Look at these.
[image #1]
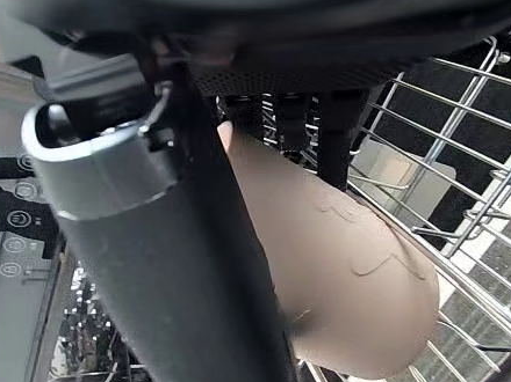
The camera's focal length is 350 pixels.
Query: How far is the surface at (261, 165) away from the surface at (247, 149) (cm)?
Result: 0.7 cm
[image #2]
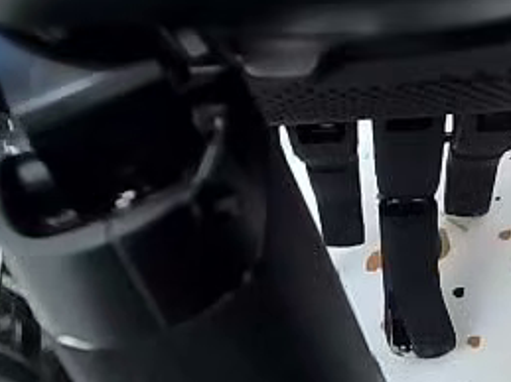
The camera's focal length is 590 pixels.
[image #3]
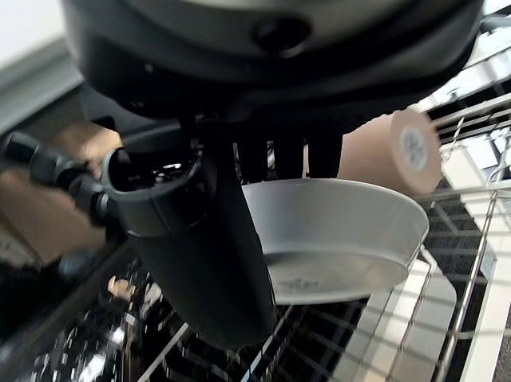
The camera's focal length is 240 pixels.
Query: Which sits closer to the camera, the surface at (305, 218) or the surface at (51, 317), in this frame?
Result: The surface at (305, 218)
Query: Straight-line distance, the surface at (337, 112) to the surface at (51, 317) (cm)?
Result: 21.0 cm
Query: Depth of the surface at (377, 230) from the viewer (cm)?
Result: 12.1 cm
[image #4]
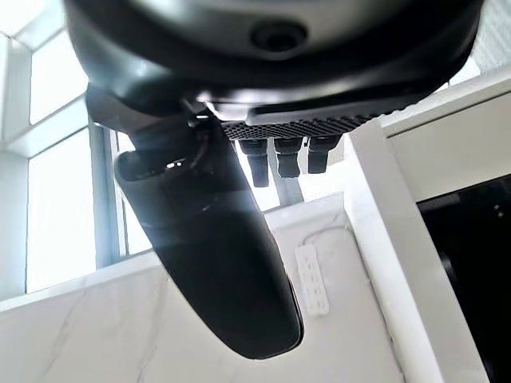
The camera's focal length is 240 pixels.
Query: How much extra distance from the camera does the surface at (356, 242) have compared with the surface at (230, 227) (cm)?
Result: 68.0 cm
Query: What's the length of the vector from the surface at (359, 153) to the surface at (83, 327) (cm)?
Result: 131.7 cm
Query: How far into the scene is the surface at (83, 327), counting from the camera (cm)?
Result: 104.9 cm
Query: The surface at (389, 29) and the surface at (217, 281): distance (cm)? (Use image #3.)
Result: 7.2 cm
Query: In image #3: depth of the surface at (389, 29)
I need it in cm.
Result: 4.3 cm
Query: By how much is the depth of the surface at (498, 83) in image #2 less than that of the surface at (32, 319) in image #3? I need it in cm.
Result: 8.4 cm
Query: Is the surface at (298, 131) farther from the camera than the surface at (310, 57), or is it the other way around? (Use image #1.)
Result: The surface at (298, 131)
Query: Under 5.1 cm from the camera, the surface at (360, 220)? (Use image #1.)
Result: No
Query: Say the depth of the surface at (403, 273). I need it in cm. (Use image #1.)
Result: 12.7 cm
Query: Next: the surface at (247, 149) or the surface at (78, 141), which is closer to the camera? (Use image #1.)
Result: The surface at (78, 141)
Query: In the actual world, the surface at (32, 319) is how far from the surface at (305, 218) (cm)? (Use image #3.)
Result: 18.8 cm
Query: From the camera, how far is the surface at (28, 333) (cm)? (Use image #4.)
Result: 116.8 cm
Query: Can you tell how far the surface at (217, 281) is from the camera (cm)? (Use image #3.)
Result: 7.2 cm
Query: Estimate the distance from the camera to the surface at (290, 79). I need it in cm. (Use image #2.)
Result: 6.8 cm
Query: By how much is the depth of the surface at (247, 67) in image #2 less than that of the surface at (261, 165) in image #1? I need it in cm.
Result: 4.9 cm
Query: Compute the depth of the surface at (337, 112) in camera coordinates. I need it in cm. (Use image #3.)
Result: 6.3 cm
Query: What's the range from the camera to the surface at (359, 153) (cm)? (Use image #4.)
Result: 27.9 cm
